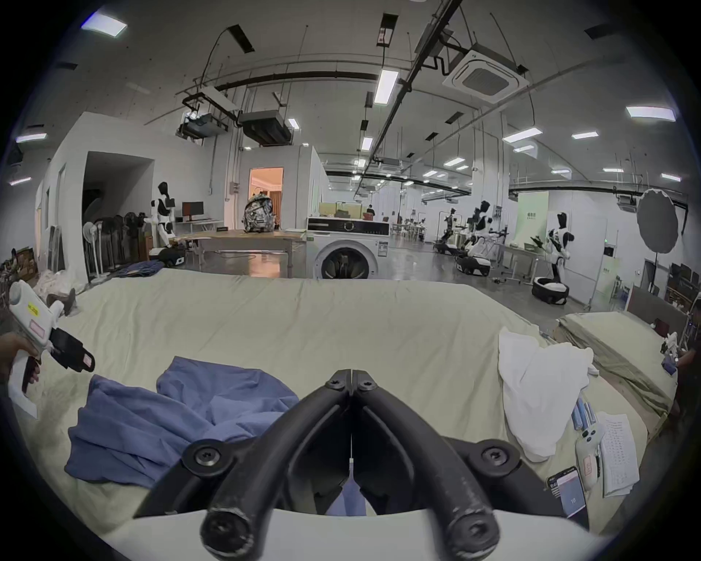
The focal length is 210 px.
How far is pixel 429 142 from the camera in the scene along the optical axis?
7.163 metres

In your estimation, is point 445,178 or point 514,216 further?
point 445,178

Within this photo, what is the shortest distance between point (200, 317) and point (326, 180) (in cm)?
818.9

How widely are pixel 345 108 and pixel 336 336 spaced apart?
838.7 centimetres

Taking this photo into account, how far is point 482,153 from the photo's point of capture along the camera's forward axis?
4.881m

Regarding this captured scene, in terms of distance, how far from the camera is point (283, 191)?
5783 millimetres

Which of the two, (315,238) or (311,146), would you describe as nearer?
(315,238)

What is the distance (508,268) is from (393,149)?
633.5 cm

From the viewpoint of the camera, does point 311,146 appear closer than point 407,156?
Yes

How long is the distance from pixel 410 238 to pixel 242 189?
5.936m

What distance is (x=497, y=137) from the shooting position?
14.756 ft

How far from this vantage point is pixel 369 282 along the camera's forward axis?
36.40 inches

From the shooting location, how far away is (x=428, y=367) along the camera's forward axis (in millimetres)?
399

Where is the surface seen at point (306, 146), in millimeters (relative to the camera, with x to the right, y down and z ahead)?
(-1354, -4108, 5426)

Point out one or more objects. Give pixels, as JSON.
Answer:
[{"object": "white garment", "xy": [538, 391]}, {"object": "phone", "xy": [569, 494]}]

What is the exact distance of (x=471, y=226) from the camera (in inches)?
167.78

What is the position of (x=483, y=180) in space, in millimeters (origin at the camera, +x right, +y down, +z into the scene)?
(4126, -3092, 5072)

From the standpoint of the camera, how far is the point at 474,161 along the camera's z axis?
5.338 meters
